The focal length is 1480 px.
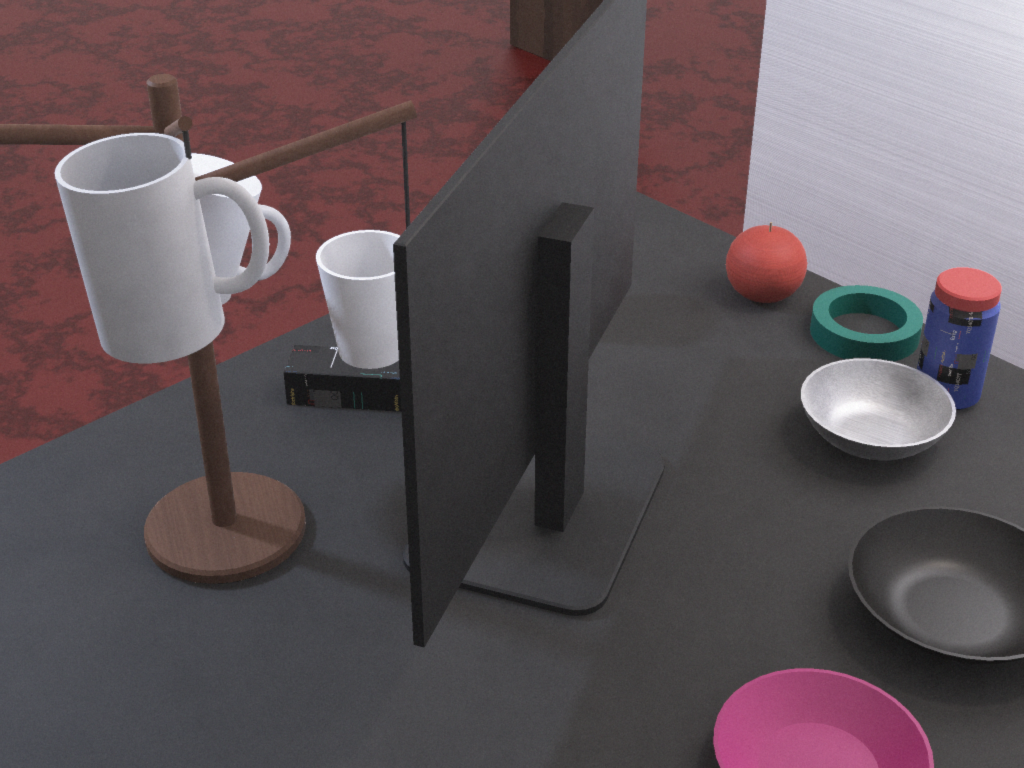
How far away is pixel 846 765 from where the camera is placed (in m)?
1.013

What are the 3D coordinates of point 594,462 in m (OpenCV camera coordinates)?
(0.071, 0.068, 1.279)

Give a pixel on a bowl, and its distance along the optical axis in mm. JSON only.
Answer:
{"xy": [877, 408], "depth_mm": 1352}

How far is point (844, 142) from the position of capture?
1.810 meters

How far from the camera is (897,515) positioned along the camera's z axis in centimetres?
118.2

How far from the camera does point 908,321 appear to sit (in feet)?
4.725

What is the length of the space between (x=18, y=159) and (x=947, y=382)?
2663mm

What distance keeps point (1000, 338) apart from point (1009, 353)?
0.068 feet

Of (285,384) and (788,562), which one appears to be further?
(285,384)

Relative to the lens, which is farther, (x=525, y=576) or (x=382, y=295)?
(x=525, y=576)

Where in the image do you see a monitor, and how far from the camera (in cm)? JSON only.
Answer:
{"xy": [525, 343], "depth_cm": 108.5}

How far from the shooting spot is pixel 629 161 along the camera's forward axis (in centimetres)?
128.2

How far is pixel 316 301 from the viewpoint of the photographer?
292.9 centimetres

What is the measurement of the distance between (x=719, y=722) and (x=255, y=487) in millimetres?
449

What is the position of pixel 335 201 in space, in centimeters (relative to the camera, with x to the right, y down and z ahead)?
(-39.1, -40.4, 327.5)

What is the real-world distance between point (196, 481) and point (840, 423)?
572 mm

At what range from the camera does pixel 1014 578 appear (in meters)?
1.157

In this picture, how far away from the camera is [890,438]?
131.8cm

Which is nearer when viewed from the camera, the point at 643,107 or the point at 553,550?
the point at 553,550
